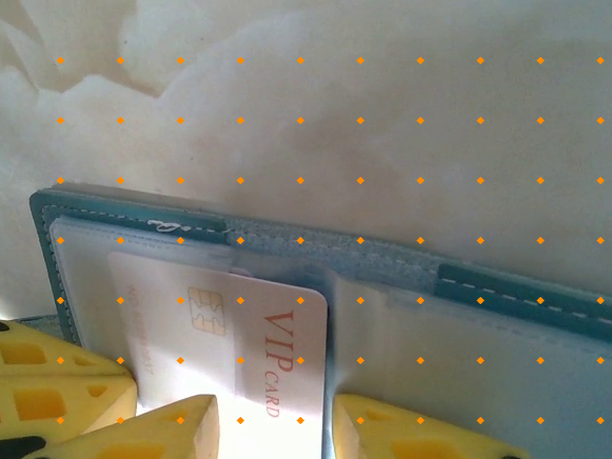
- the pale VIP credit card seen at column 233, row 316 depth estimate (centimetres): 9.1
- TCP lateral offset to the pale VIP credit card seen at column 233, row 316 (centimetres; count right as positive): -1.0
